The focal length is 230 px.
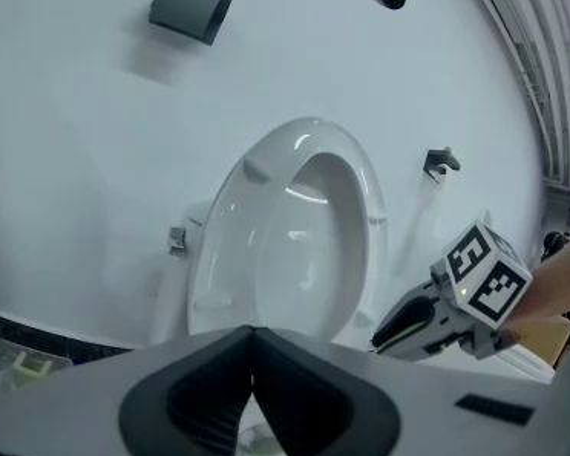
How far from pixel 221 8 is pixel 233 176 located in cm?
45.9

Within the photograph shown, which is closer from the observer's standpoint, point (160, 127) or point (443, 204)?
point (160, 127)

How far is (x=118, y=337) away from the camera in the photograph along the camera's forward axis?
1.796 feet

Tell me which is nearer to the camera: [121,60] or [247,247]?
[247,247]

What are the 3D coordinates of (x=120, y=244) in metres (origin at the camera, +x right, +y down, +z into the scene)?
(-0.416, 0.045, 0.497)

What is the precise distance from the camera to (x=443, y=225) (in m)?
1.17

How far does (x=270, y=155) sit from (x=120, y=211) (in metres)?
0.42

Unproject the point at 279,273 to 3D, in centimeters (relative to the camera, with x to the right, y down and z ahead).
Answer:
(-0.8, 7.4, 37.7)

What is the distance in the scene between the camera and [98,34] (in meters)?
0.34

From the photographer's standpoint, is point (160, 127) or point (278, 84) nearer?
point (160, 127)

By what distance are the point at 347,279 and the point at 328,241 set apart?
0.257 ft

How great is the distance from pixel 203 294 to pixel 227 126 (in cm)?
44.7

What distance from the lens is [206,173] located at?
552mm

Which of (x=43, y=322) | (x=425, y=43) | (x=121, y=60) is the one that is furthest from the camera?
(x=425, y=43)

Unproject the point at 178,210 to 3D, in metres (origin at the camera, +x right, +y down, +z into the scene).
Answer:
(-0.270, -0.044, 0.545)

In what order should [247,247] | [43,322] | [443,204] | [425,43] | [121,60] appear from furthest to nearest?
[443,204], [425,43], [43,322], [121,60], [247,247]

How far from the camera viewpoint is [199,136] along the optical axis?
1.710 ft

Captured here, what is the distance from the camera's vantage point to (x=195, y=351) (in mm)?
75

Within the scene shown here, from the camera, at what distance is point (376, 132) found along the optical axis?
77.8 cm

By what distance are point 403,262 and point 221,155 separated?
0.96m

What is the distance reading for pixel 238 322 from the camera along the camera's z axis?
0.961 ft

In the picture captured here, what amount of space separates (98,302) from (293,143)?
0.64 metres

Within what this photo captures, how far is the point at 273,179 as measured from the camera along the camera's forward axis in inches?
12.48
